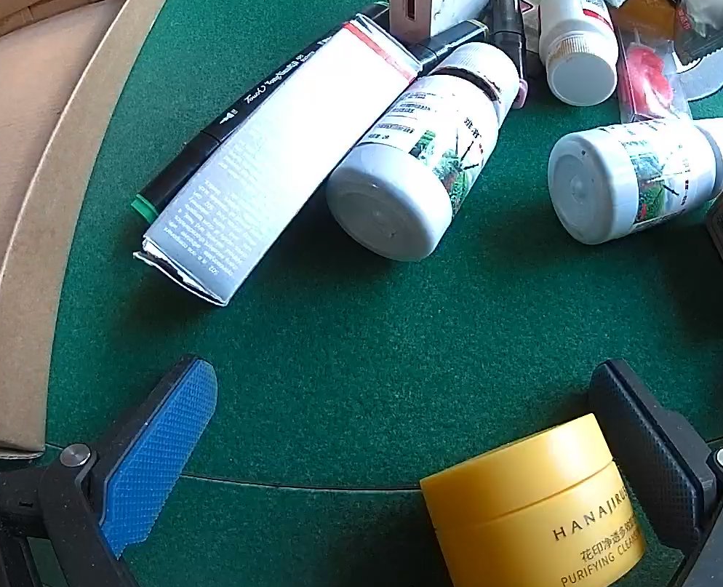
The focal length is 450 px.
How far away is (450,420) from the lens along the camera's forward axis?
0.111 meters

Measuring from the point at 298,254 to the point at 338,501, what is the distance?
0.073 m

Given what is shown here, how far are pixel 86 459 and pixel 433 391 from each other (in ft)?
0.280

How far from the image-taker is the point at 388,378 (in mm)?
118

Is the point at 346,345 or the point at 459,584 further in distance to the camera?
the point at 346,345

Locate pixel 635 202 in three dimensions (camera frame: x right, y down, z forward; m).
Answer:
(0.076, -0.024, 0.107)

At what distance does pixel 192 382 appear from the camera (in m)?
0.104

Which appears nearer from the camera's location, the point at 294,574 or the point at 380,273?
the point at 294,574

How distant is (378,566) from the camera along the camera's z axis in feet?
0.316

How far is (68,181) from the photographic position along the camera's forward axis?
0.137m

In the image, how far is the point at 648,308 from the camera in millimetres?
119

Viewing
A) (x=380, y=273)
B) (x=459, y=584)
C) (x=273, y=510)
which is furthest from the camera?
(x=380, y=273)

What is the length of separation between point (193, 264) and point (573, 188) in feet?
0.353

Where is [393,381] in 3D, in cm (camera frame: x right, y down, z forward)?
(0.8, 2.3, 11.7)

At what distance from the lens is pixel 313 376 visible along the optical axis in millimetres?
119

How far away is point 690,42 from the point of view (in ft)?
0.479

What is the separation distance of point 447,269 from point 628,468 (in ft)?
0.248
